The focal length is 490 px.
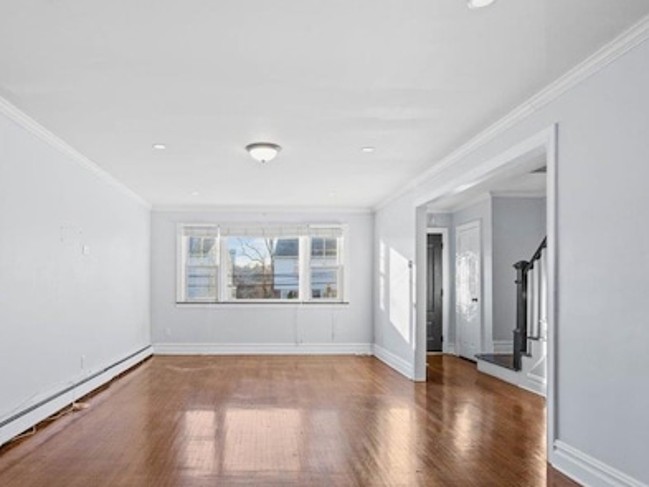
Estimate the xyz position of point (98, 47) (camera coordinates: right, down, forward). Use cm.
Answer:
(-127, -109, 271)

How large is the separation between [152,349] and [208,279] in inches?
58.4

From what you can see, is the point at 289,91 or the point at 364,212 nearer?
the point at 289,91

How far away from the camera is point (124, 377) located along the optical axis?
598cm

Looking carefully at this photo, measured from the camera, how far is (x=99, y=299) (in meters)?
5.43

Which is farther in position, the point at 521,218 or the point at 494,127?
the point at 521,218

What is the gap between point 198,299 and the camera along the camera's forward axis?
26.5ft

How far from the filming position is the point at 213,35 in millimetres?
2653

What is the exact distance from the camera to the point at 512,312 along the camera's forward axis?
780 cm

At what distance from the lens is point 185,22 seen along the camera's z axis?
8.26ft

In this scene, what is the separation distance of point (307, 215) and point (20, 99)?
17.6 feet

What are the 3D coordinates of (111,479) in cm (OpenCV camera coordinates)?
(-131, 145, 278)

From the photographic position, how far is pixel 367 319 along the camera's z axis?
842 cm

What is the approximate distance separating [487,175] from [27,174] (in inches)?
154

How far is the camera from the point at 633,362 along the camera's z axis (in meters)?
2.77

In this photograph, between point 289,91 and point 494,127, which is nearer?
point 289,91

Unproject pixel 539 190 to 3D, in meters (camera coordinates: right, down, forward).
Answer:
(3.10, -0.74, 7.71)

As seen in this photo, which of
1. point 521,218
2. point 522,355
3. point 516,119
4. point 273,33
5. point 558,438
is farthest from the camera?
point 521,218

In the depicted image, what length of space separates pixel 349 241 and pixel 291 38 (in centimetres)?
584

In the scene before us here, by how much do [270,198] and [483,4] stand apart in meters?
5.23

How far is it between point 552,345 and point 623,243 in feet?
2.90

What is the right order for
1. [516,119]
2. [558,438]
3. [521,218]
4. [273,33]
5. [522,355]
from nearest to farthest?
[273,33], [558,438], [516,119], [522,355], [521,218]

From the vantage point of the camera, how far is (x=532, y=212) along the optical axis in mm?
7900
